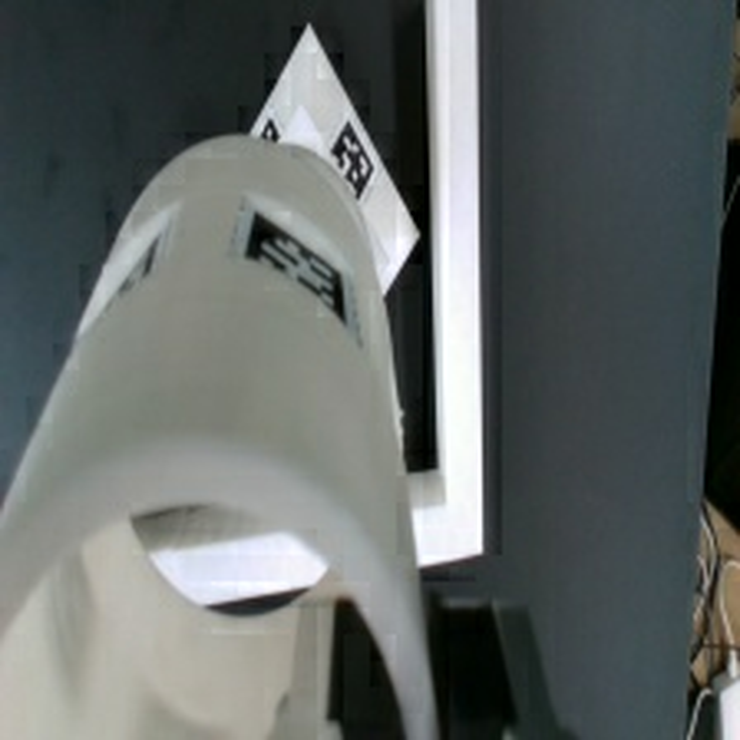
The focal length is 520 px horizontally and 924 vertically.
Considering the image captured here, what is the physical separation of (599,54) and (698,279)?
0.323 feet

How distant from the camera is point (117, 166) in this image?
282 millimetres

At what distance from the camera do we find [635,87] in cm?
29.3

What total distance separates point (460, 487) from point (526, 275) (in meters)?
0.080

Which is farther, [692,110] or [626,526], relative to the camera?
[626,526]

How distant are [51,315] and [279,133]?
0.142 metres

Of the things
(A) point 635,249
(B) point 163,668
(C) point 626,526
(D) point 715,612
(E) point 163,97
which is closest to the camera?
(B) point 163,668

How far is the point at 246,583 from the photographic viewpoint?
0.288 meters

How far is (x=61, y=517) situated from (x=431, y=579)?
28.3 centimetres

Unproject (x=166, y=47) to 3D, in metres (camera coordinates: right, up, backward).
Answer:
(-0.109, 0.093, -0.275)

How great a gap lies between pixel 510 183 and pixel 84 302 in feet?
0.791

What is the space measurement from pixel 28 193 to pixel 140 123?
6.5cm

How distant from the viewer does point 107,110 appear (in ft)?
0.911

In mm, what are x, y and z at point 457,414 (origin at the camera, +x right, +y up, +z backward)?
(45, -15, -282)

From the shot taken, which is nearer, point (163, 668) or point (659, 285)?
point (163, 668)

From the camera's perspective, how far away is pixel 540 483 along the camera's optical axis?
32.3 cm

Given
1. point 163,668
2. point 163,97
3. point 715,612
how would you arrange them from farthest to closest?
point 715,612
point 163,97
point 163,668

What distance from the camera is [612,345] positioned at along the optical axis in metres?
0.313

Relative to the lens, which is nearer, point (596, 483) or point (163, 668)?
point (163, 668)

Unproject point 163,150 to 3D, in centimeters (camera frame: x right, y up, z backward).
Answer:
(-11.4, 6.5, -28.2)

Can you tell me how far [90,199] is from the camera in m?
0.284

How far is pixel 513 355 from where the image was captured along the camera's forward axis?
0.310 meters

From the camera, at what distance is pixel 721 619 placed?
1030 millimetres
